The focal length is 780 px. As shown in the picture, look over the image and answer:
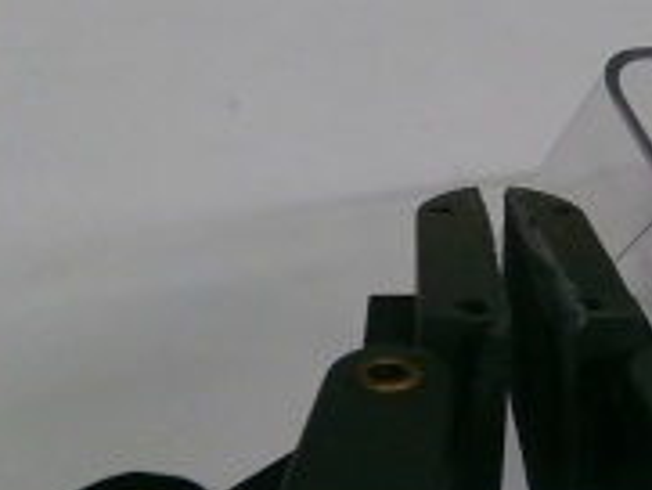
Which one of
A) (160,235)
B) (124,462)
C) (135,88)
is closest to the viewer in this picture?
(124,462)

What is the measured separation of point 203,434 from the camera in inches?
6.57

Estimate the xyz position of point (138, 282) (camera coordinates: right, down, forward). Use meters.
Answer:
(-0.041, 0.009, 0.182)

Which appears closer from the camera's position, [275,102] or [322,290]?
[322,290]

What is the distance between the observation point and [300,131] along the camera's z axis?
213 millimetres

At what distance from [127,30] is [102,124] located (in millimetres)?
33

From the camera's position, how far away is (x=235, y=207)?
19.7 cm

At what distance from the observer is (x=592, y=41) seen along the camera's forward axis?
0.256m

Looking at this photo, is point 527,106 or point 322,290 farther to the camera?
point 527,106

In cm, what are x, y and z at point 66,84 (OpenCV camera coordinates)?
(-6.4, -4.0, 20.7)

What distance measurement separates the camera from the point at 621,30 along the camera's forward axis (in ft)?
0.860

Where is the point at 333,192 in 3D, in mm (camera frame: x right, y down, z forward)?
(3, -14, 204)

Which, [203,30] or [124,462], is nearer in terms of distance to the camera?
[124,462]

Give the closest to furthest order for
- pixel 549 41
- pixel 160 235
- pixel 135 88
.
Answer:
pixel 160 235, pixel 135 88, pixel 549 41

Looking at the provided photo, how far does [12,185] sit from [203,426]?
0.237 ft

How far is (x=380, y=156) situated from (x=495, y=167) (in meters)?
0.034

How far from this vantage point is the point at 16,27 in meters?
0.214

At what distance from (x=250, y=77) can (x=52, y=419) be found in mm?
104

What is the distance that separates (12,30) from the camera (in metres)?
0.213

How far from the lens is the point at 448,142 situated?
8.68 inches

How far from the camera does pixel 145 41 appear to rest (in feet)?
0.719

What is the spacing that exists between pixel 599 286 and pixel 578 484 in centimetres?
2.1

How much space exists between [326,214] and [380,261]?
0.061ft
